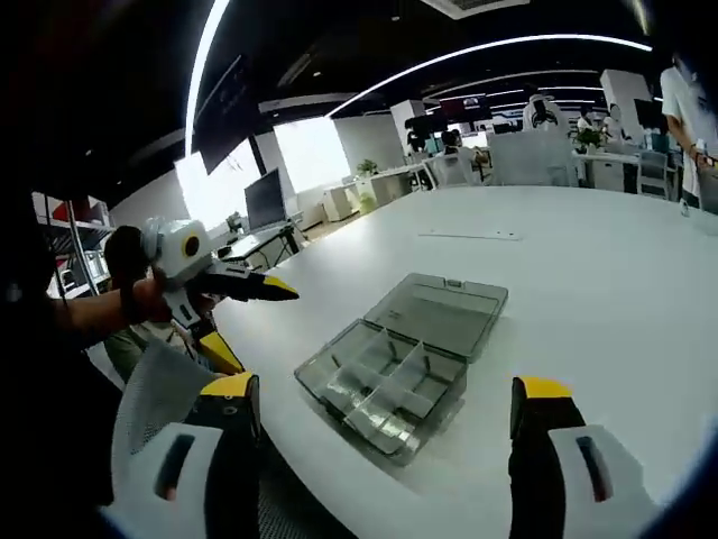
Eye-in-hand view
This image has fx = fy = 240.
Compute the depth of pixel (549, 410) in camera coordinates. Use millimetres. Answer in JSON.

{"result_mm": 61}

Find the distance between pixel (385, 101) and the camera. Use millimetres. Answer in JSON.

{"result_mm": 5145}

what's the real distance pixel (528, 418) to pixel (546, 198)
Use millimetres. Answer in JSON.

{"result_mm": 888}

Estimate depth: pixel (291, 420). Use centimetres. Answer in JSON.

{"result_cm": 24}

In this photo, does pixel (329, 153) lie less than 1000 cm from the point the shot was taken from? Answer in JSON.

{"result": true}

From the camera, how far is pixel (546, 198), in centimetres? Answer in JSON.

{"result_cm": 67}

